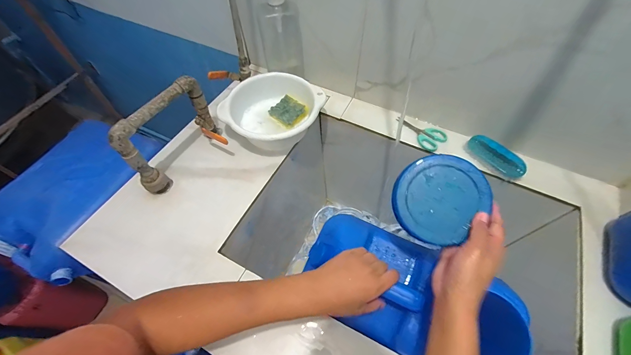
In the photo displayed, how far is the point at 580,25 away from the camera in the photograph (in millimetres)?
416

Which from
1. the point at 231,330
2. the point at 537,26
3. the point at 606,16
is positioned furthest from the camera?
the point at 537,26

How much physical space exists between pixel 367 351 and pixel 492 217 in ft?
0.915

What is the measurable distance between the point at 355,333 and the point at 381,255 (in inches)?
5.22

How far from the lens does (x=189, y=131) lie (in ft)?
2.167

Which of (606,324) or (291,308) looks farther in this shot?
(606,324)

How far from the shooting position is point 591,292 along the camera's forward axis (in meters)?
0.459

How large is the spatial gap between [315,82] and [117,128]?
18.37 inches

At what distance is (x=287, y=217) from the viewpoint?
0.923m

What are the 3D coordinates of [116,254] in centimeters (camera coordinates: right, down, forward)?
(-37.0, 14.3, 51.1)

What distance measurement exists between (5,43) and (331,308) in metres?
2.251

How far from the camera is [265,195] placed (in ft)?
1.986

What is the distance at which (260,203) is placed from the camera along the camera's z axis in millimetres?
594

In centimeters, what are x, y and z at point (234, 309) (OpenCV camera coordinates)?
(-9.6, 15.7, 32.7)

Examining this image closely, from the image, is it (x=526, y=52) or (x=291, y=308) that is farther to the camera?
(x=526, y=52)

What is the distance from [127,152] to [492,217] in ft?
1.860

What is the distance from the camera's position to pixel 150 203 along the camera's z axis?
0.565 meters

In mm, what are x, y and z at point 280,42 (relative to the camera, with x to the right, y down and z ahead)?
(-82, -315, 641)

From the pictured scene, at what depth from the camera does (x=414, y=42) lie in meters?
0.557

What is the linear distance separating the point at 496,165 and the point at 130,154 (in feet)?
2.339

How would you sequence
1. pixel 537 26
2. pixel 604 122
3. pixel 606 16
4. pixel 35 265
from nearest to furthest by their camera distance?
pixel 606 16 < pixel 537 26 < pixel 604 122 < pixel 35 265

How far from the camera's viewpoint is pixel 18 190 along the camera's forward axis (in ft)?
2.303

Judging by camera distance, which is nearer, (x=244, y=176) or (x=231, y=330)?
(x=231, y=330)
